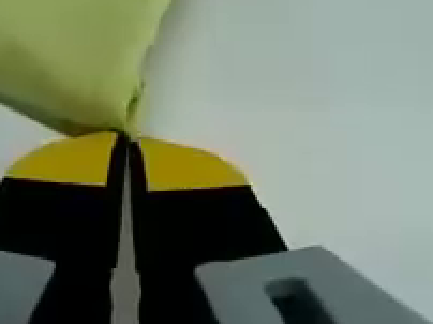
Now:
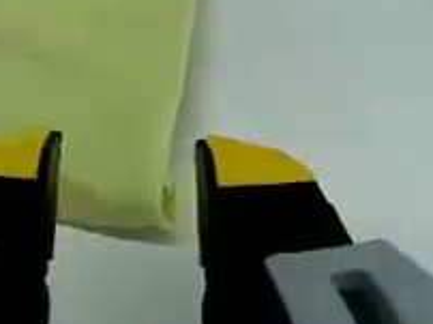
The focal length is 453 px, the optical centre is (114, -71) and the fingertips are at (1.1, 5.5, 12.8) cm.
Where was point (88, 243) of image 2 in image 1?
[34, 132]
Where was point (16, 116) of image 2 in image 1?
out of view
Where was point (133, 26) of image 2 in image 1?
out of view
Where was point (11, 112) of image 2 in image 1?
out of view
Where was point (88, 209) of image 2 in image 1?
[41, 93]
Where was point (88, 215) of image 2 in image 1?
[40, 100]
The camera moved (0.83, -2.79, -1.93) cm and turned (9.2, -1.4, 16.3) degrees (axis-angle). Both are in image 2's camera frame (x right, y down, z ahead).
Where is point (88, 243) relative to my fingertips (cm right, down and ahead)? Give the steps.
Match in image 1: (34, 132)
Lens distortion: too large to triangulate
Depth by eye: about 14.0 cm
Right of the camera: about -1.0 cm
Down from the camera: about 11.8 cm
Offset = (right, down, depth) - fingertips = (-1.0, 11.8, 14.0) - (1.1, 5.5, 12.8) = (-2.1, 6.3, 1.2) cm
Is that point where the fingertips would close? no
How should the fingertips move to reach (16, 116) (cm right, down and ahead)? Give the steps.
Match in image 1: out of view, so can't triangulate
Depth by eye: about 19.7 cm
Right of the camera: about -4.6 cm
Down from the camera: about 8.8 cm
Offset = (right, down, depth) - fingertips = (-4.6, 8.8, 19.7) - (1.1, 5.5, 12.8) = (-5.7, 3.3, 6.9) cm
Is that point where the fingertips would close? no
